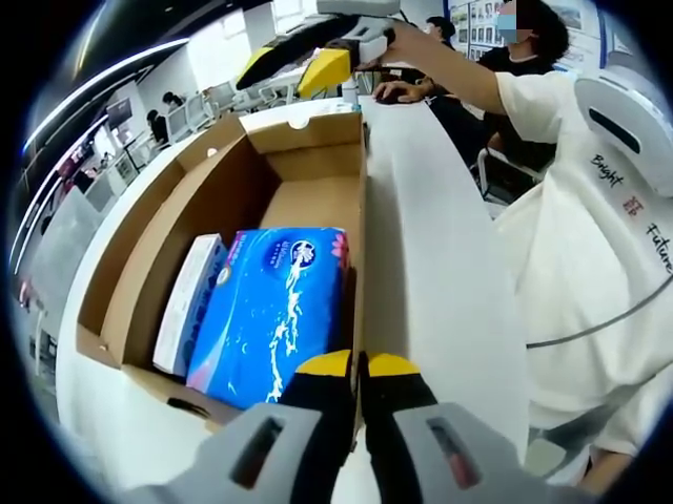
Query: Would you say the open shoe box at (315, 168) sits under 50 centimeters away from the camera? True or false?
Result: true
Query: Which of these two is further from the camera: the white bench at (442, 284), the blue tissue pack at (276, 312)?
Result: the white bench
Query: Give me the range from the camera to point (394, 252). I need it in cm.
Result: 21.4 centimeters
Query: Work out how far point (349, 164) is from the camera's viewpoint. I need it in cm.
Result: 27.3 centimeters
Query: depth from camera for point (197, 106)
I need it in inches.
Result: 79.4 inches
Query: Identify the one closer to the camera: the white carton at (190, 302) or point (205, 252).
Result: the white carton at (190, 302)
